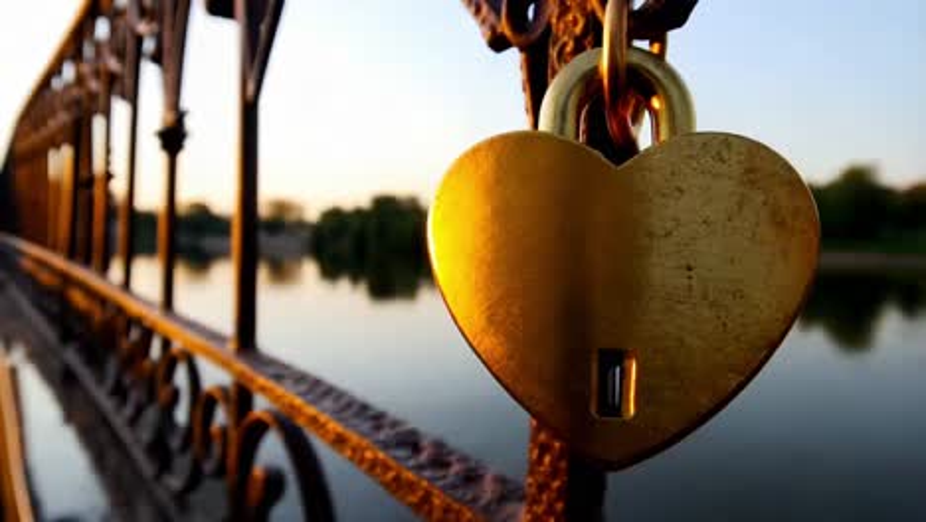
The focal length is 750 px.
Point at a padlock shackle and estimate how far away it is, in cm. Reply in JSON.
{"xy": [640, 76], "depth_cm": 11.4}
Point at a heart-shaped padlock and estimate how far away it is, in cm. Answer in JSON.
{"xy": [622, 267], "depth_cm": 10.6}
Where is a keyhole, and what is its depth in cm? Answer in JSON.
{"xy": [616, 384], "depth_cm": 10.6}
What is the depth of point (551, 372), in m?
0.108
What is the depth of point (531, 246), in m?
0.110
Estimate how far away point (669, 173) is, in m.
0.104
